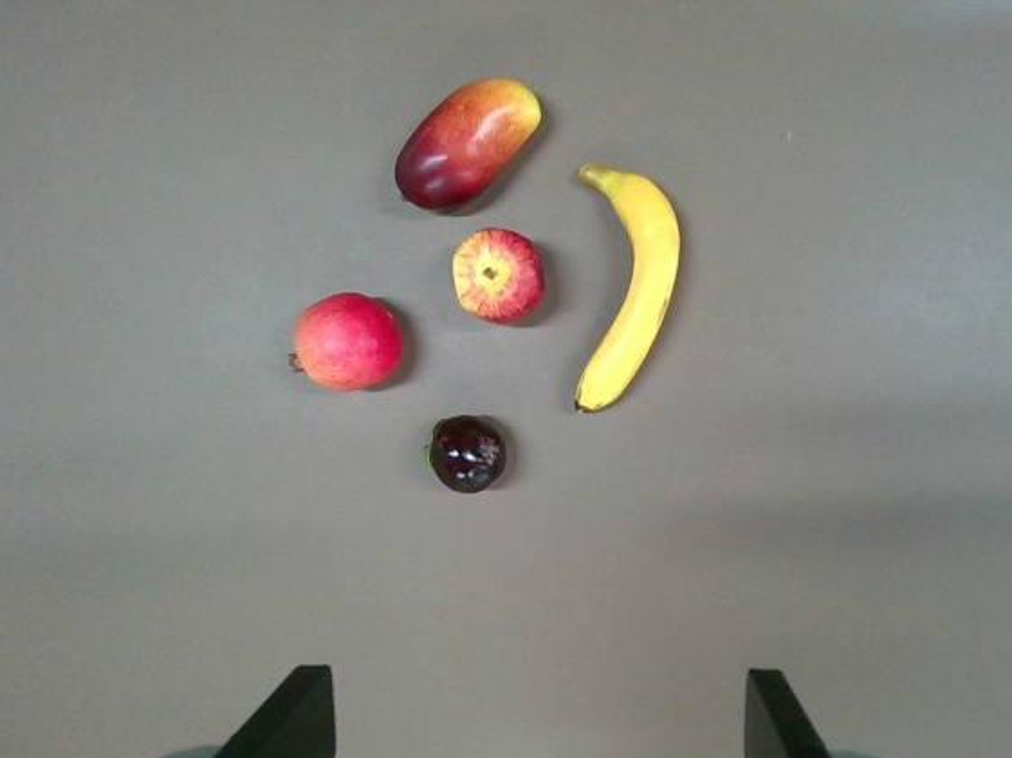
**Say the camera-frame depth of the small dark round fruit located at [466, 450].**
~533 mm

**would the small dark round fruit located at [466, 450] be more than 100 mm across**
nope

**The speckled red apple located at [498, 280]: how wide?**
~64 mm

